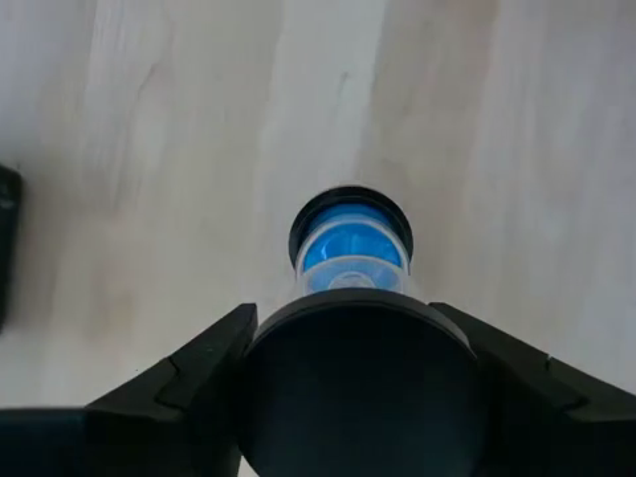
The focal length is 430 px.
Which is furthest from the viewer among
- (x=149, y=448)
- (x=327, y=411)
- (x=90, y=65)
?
(x=90, y=65)

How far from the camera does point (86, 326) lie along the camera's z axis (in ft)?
0.67

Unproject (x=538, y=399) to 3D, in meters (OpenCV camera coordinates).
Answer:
(0.032, 0.024, 0.064)

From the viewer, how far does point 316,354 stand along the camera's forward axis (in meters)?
0.07

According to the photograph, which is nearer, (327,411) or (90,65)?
(327,411)

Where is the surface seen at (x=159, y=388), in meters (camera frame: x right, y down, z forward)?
(-0.024, 0.022, 0.062)

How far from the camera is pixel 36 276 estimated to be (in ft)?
0.68

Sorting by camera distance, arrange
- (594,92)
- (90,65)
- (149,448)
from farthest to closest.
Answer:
(90,65), (594,92), (149,448)

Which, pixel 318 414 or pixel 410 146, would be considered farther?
pixel 410 146

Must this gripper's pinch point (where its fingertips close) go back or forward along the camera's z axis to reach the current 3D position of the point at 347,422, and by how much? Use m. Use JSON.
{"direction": "back", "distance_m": 0.036}

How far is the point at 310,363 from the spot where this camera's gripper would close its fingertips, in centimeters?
3.8

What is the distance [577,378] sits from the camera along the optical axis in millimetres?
68

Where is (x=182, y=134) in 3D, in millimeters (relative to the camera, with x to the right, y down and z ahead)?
(-64, -48, 198)

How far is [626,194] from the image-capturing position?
179 millimetres

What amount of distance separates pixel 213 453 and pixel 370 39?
6.90 inches

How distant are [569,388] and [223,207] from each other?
0.16 m

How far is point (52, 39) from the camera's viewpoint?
0.669ft

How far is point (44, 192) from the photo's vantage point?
8.12 inches

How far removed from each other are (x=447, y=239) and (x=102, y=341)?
169mm

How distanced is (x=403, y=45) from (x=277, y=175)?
0.08 m

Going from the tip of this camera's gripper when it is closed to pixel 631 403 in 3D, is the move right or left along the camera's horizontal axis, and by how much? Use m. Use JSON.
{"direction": "right", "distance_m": 0.038}

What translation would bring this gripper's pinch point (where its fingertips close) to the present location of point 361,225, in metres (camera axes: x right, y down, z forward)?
(0.007, -0.024, 0.016)

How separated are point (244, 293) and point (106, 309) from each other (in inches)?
2.76

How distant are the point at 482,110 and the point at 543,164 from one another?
1.33 inches

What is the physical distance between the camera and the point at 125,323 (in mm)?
203

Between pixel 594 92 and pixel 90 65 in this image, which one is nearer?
pixel 594 92

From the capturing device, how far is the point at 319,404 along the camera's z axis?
0.07 m
